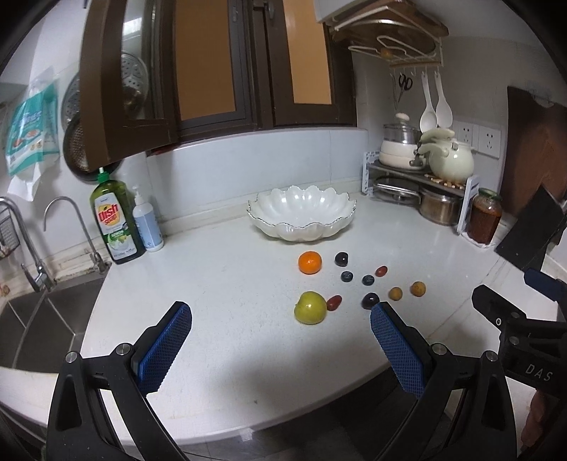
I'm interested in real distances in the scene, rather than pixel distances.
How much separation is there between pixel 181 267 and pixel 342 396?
0.414 metres

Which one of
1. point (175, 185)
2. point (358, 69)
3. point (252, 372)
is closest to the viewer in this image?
point (252, 372)

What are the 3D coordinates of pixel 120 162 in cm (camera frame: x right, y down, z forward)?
(-45.6, -22.2, 46.6)

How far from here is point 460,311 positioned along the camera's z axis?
267 millimetres

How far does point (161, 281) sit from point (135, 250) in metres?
0.169

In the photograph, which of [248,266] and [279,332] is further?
[248,266]

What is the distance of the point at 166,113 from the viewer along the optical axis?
1.469 feet

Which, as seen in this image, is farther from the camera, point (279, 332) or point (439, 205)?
point (439, 205)

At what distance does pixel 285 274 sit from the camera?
0.416m

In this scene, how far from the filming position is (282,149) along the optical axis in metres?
0.642

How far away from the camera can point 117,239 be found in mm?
452

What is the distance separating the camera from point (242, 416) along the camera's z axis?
187 millimetres

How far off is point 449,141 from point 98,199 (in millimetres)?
942

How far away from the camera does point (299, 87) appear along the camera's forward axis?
632mm

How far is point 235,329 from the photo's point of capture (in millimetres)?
306

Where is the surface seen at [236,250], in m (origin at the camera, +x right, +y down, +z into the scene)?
(-0.106, 0.023, 0.506)

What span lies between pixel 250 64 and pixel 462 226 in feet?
2.756

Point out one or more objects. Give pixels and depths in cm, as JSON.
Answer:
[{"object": "orange", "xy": [310, 262], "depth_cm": 39.8}, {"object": "small pump bottle", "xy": [147, 223], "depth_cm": 48.9}, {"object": "green apple", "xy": [310, 307], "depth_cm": 28.8}, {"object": "red grape", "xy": [334, 302], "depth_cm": 32.5}, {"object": "white counter", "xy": [220, 284], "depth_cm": 40.3}, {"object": "green dish soap bottle", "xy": [115, 222], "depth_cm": 43.6}]
